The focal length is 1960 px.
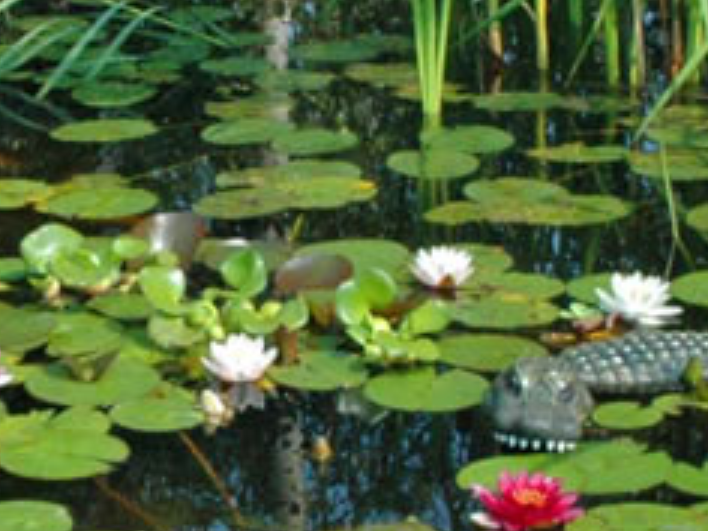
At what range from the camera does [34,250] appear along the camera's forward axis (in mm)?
3271

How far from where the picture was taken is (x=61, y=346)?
305cm

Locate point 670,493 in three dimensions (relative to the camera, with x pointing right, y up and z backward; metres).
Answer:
(0.43, -0.31, -2.66)

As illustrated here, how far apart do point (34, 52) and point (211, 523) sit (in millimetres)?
2539

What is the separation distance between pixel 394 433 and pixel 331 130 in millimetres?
1655

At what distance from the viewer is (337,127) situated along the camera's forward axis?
445cm

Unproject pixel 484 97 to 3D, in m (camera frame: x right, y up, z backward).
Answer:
(0.31, 0.39, -4.62)

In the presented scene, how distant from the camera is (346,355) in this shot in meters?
3.04

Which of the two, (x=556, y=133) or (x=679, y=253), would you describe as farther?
(x=556, y=133)

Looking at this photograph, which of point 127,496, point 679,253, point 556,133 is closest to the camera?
point 127,496

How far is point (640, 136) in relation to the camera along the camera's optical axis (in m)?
4.17

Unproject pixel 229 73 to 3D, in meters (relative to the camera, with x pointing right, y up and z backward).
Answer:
(-0.31, 0.48, -4.89)

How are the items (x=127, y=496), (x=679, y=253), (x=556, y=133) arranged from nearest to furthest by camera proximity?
(x=127, y=496) → (x=679, y=253) → (x=556, y=133)

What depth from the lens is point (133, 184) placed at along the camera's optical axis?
411 centimetres

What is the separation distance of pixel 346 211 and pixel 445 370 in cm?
94

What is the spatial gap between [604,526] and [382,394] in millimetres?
496

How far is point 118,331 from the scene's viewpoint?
123 inches

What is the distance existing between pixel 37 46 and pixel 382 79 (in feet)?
2.98

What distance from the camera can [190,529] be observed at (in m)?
2.57

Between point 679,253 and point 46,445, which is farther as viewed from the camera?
point 679,253

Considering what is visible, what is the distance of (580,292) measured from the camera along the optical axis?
3284 mm

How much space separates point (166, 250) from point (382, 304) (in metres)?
0.53

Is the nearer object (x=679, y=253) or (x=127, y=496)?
(x=127, y=496)
